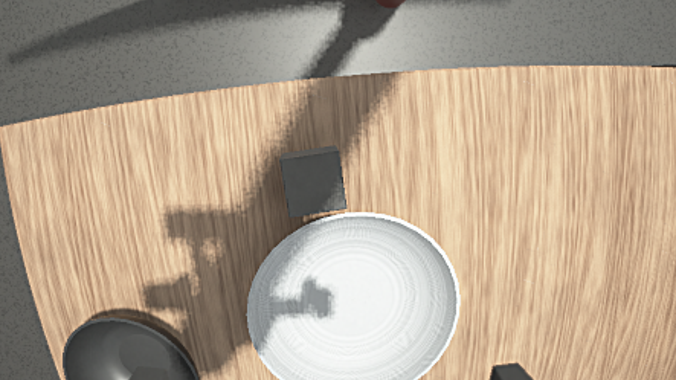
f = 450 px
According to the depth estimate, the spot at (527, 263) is 16 inches from the camera.
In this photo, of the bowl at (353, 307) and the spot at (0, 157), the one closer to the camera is the bowl at (353, 307).
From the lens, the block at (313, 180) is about 13 inches away.
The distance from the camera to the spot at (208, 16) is 42 inches.
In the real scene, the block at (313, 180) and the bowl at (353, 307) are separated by 5 inches, point to point.
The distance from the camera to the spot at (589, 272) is 17 inches.
